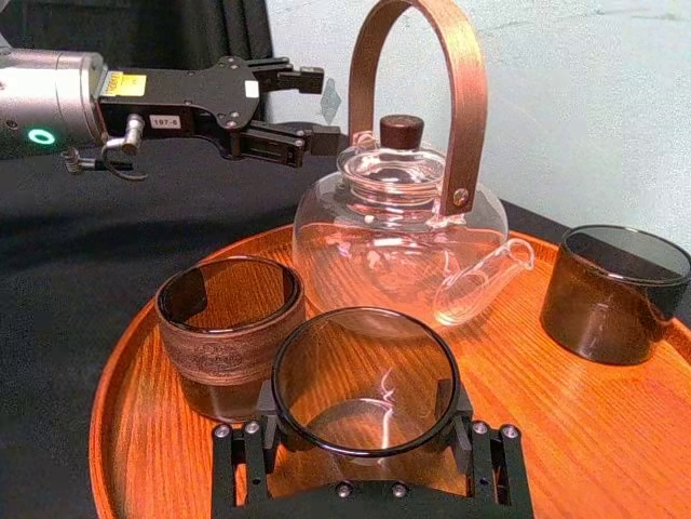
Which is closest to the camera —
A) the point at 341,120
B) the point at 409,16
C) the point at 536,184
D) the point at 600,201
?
the point at 600,201

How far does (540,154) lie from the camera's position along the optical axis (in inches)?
17.29

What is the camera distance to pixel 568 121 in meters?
0.405

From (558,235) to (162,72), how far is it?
0.365 m

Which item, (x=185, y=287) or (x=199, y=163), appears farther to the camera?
(x=199, y=163)

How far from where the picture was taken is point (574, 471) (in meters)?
0.191

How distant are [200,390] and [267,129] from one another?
0.168 meters

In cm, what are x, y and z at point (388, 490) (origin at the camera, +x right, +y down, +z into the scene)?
(1.2, 6.4, 12.2)

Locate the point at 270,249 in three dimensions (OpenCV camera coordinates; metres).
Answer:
(-0.066, -0.014, 0.364)

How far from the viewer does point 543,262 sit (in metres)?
0.348

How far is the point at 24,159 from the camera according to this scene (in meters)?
0.626

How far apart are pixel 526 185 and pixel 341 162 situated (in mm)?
276

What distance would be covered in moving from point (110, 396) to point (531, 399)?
0.721ft

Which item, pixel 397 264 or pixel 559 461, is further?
pixel 397 264

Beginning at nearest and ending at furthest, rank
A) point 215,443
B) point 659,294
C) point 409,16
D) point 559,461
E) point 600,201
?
point 215,443 → point 559,461 → point 659,294 → point 600,201 → point 409,16

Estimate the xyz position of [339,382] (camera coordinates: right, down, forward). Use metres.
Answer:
(-0.004, 0.054, 0.196)

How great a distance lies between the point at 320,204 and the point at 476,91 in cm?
11.2

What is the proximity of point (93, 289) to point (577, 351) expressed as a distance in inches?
13.52

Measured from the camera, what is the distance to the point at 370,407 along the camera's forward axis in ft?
0.648

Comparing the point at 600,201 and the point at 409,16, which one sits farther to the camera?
the point at 409,16

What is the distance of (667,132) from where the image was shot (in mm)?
338

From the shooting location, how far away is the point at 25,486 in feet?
0.622

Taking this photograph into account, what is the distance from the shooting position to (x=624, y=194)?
37.7cm
